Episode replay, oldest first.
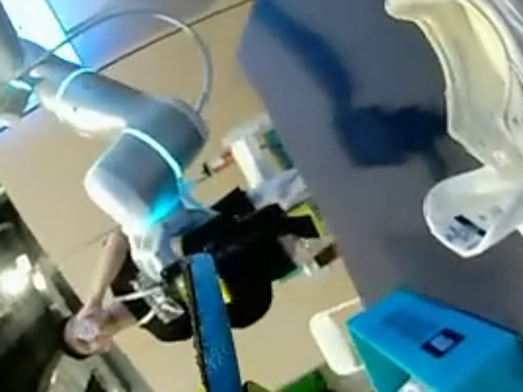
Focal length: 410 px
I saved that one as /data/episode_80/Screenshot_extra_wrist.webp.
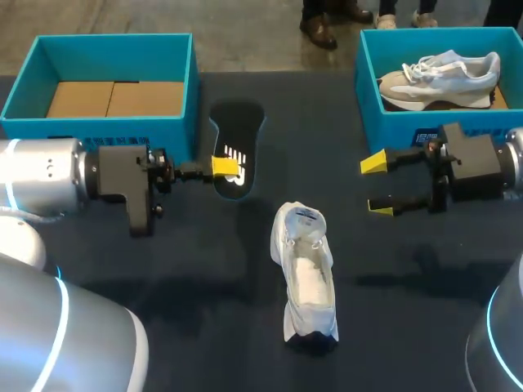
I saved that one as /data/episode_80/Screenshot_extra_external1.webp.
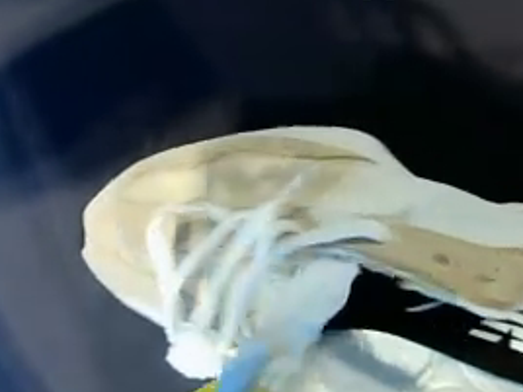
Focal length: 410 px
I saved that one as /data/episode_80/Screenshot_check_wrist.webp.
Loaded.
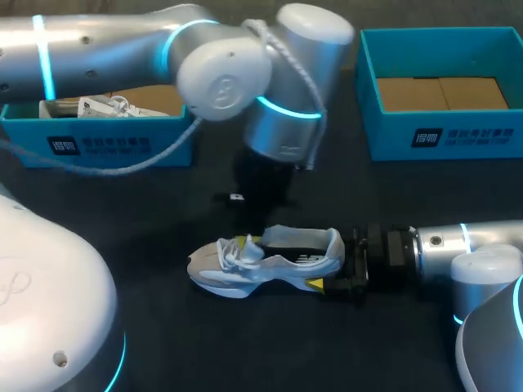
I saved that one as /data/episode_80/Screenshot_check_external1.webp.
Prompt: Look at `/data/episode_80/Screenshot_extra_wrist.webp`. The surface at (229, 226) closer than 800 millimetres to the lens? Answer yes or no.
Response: yes

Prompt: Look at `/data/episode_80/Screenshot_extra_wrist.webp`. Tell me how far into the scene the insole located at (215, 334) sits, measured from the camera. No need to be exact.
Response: 92 millimetres

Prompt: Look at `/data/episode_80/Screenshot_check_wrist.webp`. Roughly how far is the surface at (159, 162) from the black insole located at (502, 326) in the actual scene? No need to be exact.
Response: 172 millimetres

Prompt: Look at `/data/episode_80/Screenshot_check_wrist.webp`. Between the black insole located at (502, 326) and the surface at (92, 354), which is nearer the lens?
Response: the black insole located at (502, 326)

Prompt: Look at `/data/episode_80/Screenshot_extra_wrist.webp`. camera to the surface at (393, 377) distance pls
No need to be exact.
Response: 810 millimetres

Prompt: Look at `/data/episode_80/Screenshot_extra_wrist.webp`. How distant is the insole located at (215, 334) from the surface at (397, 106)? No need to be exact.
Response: 494 millimetres

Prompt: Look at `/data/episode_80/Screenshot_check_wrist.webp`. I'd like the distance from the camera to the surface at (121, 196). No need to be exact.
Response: 177 millimetres

